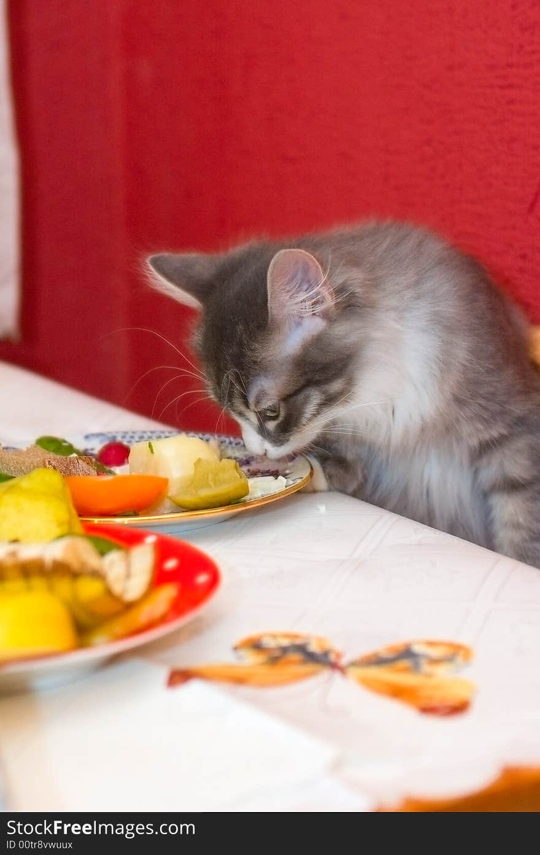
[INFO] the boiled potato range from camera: 0.75 metres
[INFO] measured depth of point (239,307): 0.83 metres
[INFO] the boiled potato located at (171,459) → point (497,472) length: 0.22 metres
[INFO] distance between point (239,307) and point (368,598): 0.27 metres
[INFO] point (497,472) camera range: 0.86 metres
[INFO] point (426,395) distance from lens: 0.85 metres
